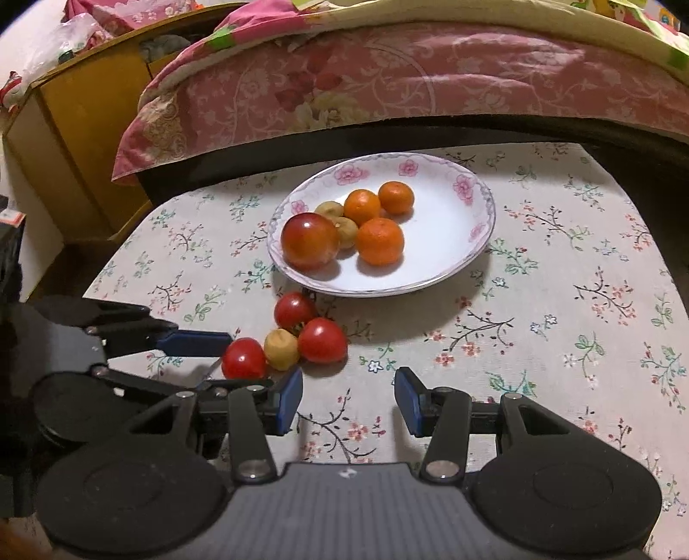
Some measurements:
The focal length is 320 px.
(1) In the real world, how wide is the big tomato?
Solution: 4.3 centimetres
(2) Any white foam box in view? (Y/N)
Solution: N
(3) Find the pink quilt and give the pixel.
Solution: column 344, row 77
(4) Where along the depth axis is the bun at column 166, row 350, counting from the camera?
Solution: Not in frame
